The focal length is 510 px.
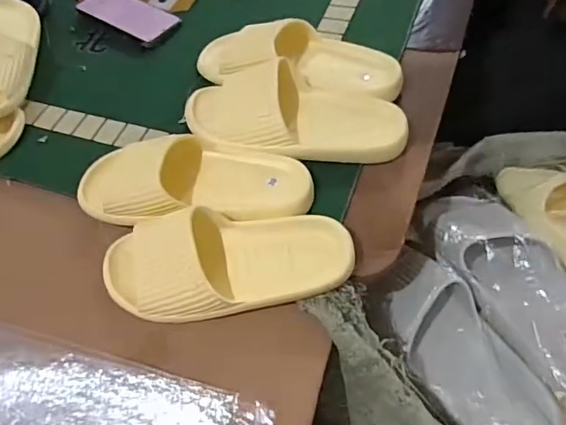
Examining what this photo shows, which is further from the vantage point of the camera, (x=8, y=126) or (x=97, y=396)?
(x=8, y=126)

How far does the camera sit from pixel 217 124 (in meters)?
0.595

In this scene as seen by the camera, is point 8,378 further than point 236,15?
No

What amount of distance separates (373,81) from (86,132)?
361mm

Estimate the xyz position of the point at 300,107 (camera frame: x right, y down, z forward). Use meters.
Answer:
(0.020, -0.122, 0.597)

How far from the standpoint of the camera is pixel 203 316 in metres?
0.476

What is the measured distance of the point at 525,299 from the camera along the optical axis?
0.544m

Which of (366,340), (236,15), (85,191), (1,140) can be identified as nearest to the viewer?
(366,340)

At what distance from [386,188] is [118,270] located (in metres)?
0.294

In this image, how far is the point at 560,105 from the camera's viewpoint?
0.914 meters

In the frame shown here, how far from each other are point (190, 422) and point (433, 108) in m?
0.431

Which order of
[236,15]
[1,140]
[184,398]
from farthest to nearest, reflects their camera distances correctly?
[236,15] > [1,140] > [184,398]

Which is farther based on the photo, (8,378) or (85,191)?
(85,191)

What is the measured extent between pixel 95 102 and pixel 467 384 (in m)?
0.557

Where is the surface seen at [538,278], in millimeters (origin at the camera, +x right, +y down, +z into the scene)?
(266, 69, 551)

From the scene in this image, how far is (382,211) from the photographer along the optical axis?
545 millimetres

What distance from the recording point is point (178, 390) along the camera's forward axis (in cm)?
45.5

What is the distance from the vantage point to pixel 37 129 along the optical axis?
0.634 meters

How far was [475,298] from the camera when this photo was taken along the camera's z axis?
1.851 ft

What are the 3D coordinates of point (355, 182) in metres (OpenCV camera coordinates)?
(0.078, -0.033, 0.566)

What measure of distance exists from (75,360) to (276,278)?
0.677ft

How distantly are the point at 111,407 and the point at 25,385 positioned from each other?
0.089 m

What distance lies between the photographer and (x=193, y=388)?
455 mm
